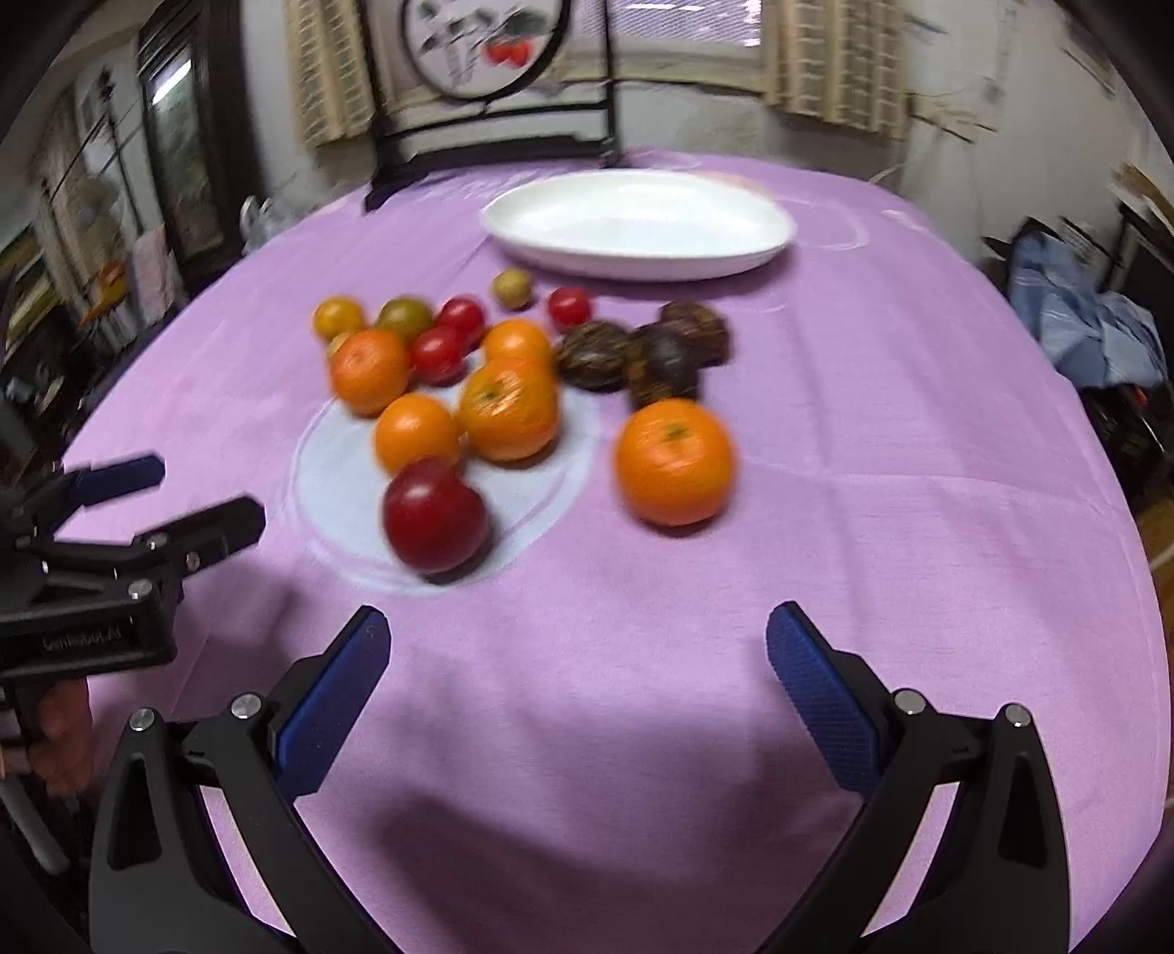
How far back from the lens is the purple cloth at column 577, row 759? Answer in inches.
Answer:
around 5 in
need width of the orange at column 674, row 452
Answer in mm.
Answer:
around 42 mm
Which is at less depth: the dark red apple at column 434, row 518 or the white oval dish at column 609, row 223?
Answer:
the dark red apple
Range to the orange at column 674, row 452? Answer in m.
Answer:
around 0.14 m
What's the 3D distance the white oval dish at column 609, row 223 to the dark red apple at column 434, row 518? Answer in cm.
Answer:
around 33 cm
